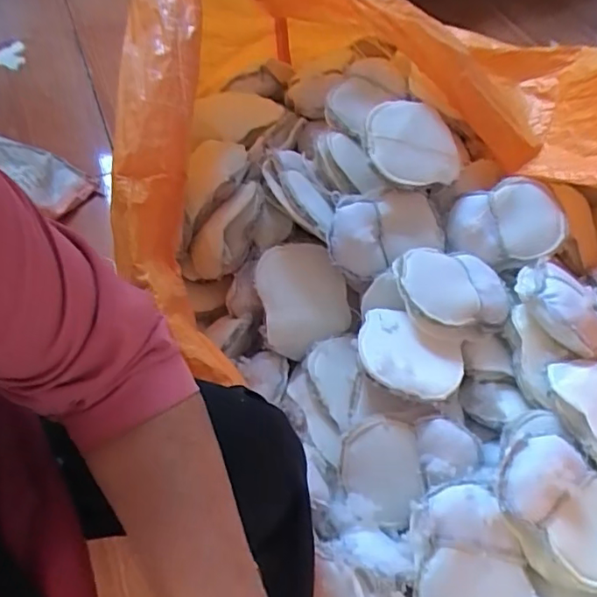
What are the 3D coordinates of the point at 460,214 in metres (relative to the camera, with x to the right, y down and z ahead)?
(0.256, -0.133, 0.880)

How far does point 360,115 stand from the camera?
0.888m

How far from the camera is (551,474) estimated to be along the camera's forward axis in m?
0.633

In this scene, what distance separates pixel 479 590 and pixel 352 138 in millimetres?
649

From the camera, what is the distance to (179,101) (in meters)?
0.707

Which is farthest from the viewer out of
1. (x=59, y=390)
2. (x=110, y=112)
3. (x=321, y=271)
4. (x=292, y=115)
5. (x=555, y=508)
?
(x=110, y=112)

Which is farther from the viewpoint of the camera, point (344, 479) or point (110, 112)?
point (110, 112)

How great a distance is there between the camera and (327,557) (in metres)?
0.637

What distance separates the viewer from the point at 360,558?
642mm

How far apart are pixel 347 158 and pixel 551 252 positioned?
0.342 metres

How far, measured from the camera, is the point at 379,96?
0.919 metres

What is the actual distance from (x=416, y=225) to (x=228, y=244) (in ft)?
0.986

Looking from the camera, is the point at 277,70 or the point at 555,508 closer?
the point at 555,508

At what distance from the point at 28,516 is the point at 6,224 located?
0.251 m

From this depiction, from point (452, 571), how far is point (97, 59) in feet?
4.330

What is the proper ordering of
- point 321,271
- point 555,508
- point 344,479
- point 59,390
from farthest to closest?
point 321,271 > point 344,479 > point 555,508 > point 59,390

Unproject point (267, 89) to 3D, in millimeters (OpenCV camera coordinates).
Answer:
(-58, -392, 1049)

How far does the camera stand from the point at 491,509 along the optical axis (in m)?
0.650

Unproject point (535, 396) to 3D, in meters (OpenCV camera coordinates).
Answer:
(0.316, 0.132, 0.746)

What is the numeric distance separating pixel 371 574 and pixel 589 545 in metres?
0.249

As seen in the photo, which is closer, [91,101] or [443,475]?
[443,475]

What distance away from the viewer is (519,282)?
2.727 ft

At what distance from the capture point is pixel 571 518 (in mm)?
640
